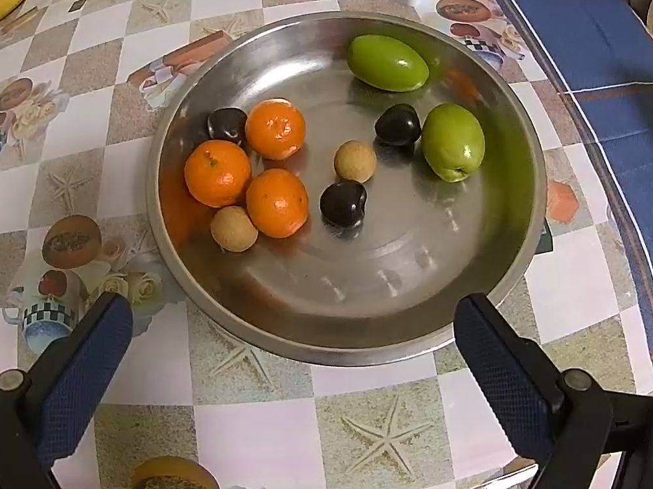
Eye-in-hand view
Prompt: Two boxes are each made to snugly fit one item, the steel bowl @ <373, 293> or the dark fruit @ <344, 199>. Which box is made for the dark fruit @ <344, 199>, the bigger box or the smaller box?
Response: the smaller box

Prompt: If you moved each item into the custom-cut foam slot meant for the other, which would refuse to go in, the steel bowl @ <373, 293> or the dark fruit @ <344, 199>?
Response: the steel bowl

